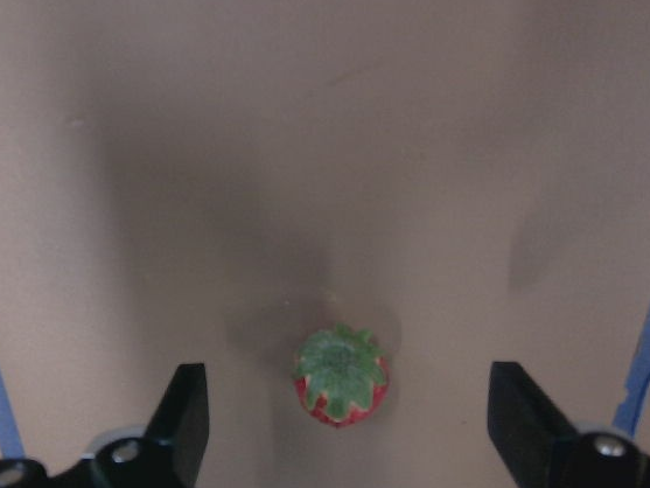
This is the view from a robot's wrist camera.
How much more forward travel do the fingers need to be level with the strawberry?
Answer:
0.01 meters
